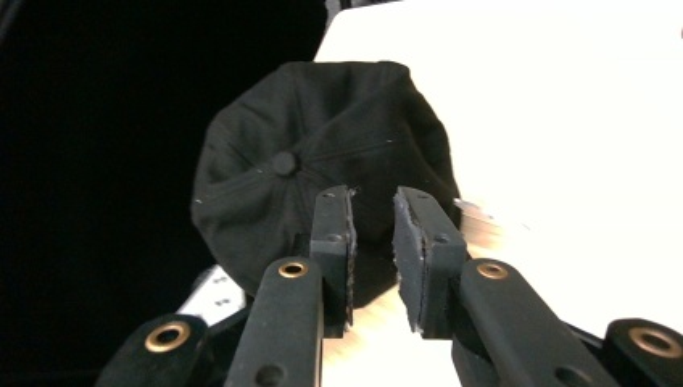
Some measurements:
Roughly how far is the spot at pixel <44, 91> from the cap @ <322, 162> in the actual scene? Report lengths in centimetres. Digits only.
100.6
Roughly how far is the spot at pixel <339, 55> from the spot at pixel <582, 192> in the actual scene? Report lengths in centimetres. Digits only.
45.8
Roughly how far is the spot at pixel <413, 186> from the spot at pixel <450, 60> in the actual scene? Report lengths in centimetres. Digits only.
30.1
Roughly how far is the spot at pixel <73, 16> from the spot at pixel <26, 202> in the actual scene? Report lengths in centimetres. Digits only.
50.3
Along the viewing direction, how far away is the spot at pixel <26, 202>? Report lengths in centimetres. Digits only.
93.6
How far away from the viewer does the cap @ <322, 162> sit? Report lengths in centimetres. Digits only.
24.7
